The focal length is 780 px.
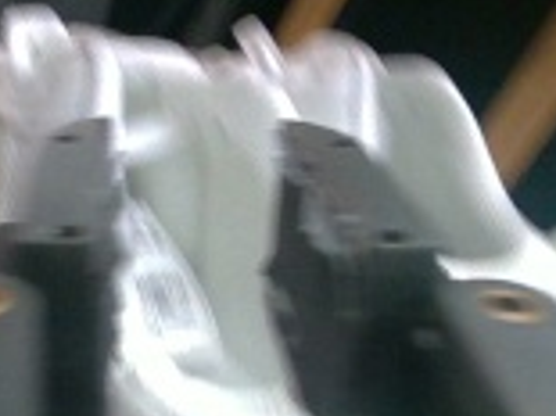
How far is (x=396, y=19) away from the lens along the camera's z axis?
1393 mm

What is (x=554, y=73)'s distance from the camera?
0.365 meters

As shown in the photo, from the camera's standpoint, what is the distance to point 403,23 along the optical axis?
1.385 m

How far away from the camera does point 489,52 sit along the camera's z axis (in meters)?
1.315

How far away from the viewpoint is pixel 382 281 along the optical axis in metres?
0.081

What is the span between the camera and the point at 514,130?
37.4 centimetres
